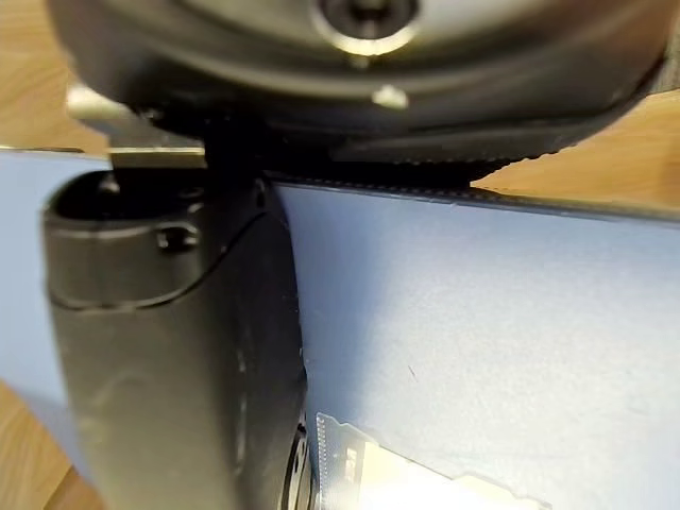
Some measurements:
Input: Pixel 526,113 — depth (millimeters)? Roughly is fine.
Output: 56
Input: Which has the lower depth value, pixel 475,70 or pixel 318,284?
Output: pixel 475,70
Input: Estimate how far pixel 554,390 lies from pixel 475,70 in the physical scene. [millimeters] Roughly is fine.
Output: 68
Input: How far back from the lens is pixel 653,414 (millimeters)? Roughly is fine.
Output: 69
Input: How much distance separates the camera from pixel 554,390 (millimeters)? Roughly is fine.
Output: 72
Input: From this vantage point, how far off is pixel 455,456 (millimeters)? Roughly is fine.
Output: 89
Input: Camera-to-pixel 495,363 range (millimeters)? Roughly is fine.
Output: 74
